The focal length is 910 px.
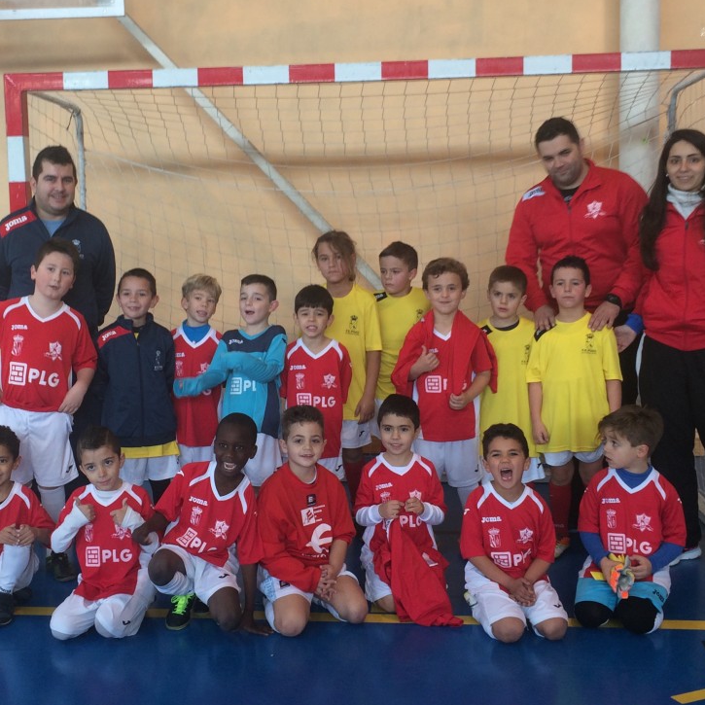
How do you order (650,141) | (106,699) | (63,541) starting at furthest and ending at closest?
1. (650,141)
2. (63,541)
3. (106,699)

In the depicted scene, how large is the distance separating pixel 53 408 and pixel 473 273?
9.47ft

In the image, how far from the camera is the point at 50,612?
11.8 feet

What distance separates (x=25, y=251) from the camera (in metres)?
3.98

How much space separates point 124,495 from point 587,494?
1.81 metres

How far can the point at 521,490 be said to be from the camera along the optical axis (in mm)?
3589

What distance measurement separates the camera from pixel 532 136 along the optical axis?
557 centimetres

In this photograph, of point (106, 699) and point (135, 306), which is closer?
point (106, 699)

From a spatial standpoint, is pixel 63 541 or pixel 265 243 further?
pixel 265 243

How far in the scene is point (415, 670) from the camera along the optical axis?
315cm

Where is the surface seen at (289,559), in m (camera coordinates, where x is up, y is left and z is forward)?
(-0.79, 0.24, 3.51)

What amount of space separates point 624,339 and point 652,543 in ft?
3.12

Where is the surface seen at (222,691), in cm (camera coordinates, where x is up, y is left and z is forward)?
(-109, 42, 298)

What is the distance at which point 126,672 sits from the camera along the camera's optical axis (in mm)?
3105

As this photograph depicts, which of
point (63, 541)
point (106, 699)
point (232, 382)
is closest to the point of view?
point (106, 699)

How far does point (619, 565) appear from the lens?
3.53 metres

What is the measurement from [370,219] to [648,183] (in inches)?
64.4

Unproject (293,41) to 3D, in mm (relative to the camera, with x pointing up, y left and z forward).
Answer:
(1950, 370, 5583)

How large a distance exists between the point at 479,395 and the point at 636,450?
88 centimetres

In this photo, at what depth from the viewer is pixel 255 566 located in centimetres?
350

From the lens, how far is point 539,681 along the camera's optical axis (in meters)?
3.07

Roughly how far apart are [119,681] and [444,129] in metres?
3.80

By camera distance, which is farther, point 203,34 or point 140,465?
point 203,34
